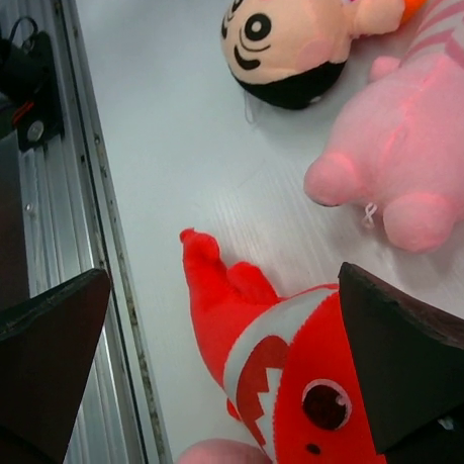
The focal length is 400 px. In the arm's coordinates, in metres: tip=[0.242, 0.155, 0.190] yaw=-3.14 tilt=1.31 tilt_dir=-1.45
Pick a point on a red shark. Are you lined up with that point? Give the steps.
Red shark: at (276, 352)
Spot straight below the gripper: (287, 314)
Error right in the image ≈ -0.005 m
Error up in the image ≈ -0.020 m
Image right, in the arm's axes = (cos(yaw), sin(yaw)) = (cos(-3.14), sin(-3.14)) = (-1.000, -0.002)
Image up, in the arm's axes = (-sin(yaw), cos(yaw)) = (0.002, -1.000)
Move = error right × image right + error up × image up = -0.005 × (-1.000, -0.002) + (-0.020) × (0.002, -1.000) = (0.005, 0.020) m
Target = tip + move = (0.242, 0.155) + (0.005, 0.020) = (0.247, 0.175) m
Length of the move = √(0.005² + 0.020²) = 0.021 m
Lined up (within 0.02 m)? 0.021 ≥ 0.02, so no
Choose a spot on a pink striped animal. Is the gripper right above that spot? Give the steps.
Pink striped animal: at (424, 148)
Spot straight below the gripper: (287, 314)
Error right in the image ≈ 0.085 m
Error up in the image ≈ 0.088 m
Image right, in the arm's axes = (cos(yaw), sin(yaw)) = (cos(-3.14), sin(-3.14)) = (-1.000, -0.002)
Image up, in the arm's axes = (-sin(yaw), cos(yaw)) = (0.002, -1.000)
Move = error right × image right + error up × image up = 0.085 × (-1.000, -0.002) + 0.088 × (0.002, -1.000) = (-0.085, -0.088) m
Target = tip + move = (0.242, 0.155) + (-0.085, -0.088) = (0.157, 0.067) m
Length of the move = √((-0.085)² + (-0.088)²) = 0.122 m
Lined up (within 0.02 m)? 0.122 ≥ 0.02, so no
